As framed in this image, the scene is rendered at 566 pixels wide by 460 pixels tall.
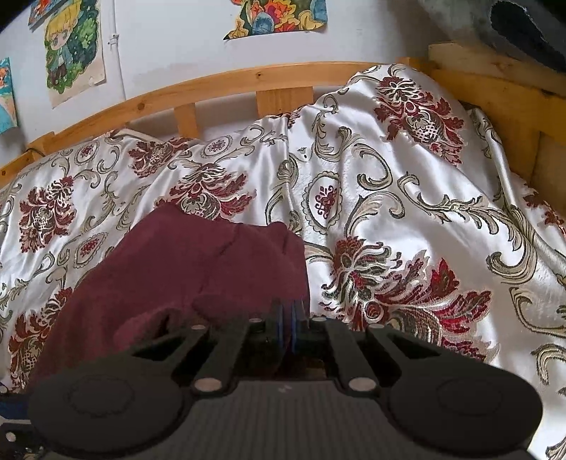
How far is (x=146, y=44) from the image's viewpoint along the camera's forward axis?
1.444 feet

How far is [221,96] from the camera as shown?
0.482m

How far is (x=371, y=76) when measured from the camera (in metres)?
0.345

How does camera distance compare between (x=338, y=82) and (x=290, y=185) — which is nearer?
(x=290, y=185)

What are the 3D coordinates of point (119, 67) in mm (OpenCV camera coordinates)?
(-441, -472, 465)

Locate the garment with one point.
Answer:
(198, 269)

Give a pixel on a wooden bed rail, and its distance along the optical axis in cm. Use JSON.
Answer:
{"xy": [212, 88], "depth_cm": 47.1}

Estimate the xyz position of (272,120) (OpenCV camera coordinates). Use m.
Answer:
(-0.027, -0.237, 0.455)

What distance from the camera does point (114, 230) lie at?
358 mm

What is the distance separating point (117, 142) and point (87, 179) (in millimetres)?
117

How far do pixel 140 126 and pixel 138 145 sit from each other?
0.072 m

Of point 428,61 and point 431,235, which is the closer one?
point 431,235

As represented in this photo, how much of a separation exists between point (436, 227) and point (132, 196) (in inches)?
18.36

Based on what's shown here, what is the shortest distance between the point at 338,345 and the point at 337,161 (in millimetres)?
279

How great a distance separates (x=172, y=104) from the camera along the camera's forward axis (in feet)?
1.595

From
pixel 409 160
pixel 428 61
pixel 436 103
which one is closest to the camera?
pixel 409 160

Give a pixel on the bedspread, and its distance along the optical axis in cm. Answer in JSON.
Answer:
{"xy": [407, 198], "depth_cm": 25.0}

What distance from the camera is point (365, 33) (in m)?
0.436

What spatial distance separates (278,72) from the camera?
0.450m

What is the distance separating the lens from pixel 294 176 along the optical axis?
0.328 m
